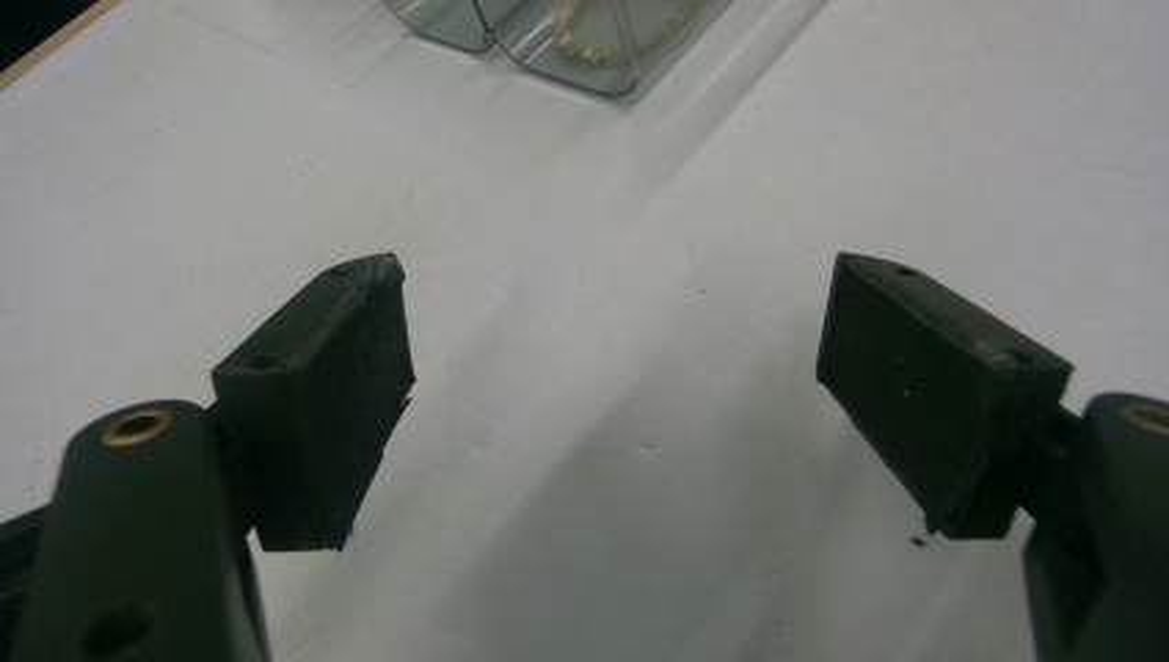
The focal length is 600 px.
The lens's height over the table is 11.3 centimeters.
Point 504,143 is 0.0 centimeters above the table.
